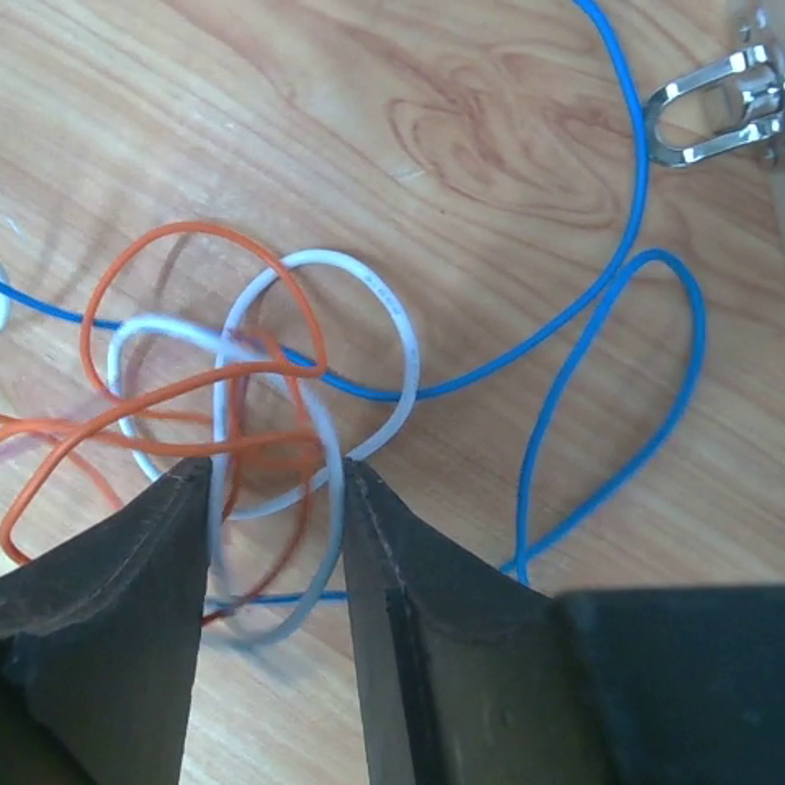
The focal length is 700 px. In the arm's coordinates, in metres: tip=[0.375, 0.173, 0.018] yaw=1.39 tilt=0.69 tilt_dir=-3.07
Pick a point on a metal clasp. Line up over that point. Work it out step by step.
Metal clasp: pixel (746, 80)
Spot straight below the gripper: (286, 465)
Offset right in the image ≈ 0.078 m
Offset up in the image ≈ 0.072 m
Image right, in the arm's axes = (cos(yaw), sin(yaw)) = (cos(1.39), sin(1.39)) = (0.180, 0.984)
Image up, in the arm's axes = (-sin(yaw), cos(yaw)) = (-0.984, 0.180)
Move = offset right · image right + offset up · image up = 0.078 · (0.180, 0.984) + 0.072 · (-0.984, 0.180) = (-0.057, 0.090) m
Target = tip + move = (0.375, 0.173) + (-0.057, 0.090) = (0.318, 0.263) m
Length of the move = √((-0.057)² + 0.090²) = 0.107 m
Lined up before the move (within 0.02 m)? 0.107 ≥ 0.02, so no
